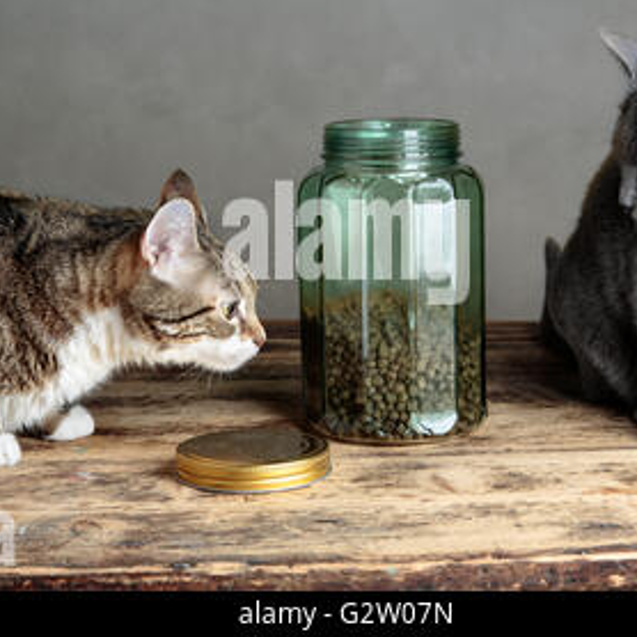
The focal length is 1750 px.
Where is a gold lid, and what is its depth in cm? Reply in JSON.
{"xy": [253, 461], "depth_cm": 124.9}
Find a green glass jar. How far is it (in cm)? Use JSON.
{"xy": [392, 282], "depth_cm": 134.2}
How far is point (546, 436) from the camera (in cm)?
135.6
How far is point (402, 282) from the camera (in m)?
1.341
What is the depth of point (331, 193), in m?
1.365
